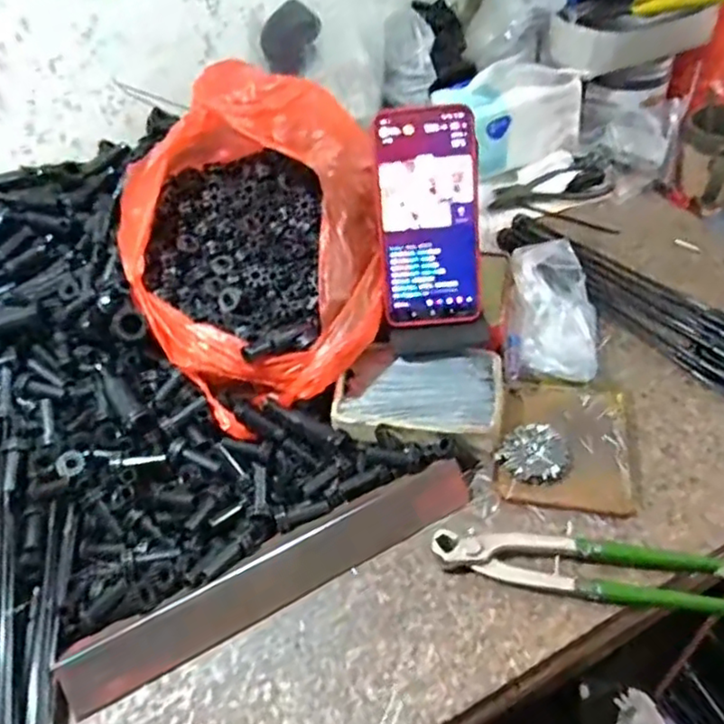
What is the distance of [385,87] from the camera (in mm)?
736

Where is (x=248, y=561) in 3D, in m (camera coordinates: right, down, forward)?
(-0.077, 0.136, 0.439)

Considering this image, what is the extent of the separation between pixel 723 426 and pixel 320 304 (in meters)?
0.33

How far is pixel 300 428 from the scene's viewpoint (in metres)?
0.49

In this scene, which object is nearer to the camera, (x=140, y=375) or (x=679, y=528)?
(x=679, y=528)

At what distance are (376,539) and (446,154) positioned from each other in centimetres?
29.1

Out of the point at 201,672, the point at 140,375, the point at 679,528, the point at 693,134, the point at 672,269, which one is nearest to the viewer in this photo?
the point at 201,672

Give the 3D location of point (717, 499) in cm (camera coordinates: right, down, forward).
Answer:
(25.5, 9.9, 46.1)

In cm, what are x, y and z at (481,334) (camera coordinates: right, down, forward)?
(9.8, -2.3, 52.6)

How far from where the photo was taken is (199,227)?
557mm

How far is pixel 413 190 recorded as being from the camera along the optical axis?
1.626 feet

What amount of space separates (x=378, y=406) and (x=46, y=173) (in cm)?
46.1

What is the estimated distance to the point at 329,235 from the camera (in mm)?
498

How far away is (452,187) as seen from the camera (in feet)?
1.62

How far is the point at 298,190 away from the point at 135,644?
1.259ft

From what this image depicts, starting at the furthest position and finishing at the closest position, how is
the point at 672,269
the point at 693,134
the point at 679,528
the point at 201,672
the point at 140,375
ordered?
the point at 693,134
the point at 672,269
the point at 140,375
the point at 679,528
the point at 201,672

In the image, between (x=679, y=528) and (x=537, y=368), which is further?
(x=537, y=368)

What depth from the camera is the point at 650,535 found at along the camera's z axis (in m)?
0.45

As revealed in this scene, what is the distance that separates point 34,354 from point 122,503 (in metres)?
0.17

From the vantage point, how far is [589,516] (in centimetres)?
45.9

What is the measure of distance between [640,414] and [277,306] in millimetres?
305

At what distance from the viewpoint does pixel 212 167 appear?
1.948ft
